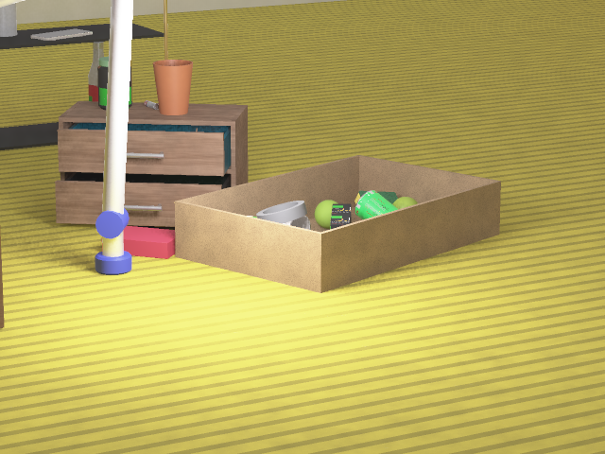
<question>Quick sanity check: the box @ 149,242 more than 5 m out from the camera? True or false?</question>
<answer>False.</answer>
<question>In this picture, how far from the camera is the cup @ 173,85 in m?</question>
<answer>Roughly 4.17 m.</answer>
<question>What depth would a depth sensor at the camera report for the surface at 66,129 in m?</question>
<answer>Roughly 4.11 m.</answer>
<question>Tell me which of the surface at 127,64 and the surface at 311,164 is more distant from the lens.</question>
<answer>The surface at 311,164.</answer>
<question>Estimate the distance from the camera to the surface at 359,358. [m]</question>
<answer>Roughly 3.25 m.</answer>
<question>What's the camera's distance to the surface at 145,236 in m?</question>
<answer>Roughly 3.92 m.</answer>
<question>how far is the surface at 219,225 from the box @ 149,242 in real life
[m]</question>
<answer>Roughly 0.18 m.</answer>
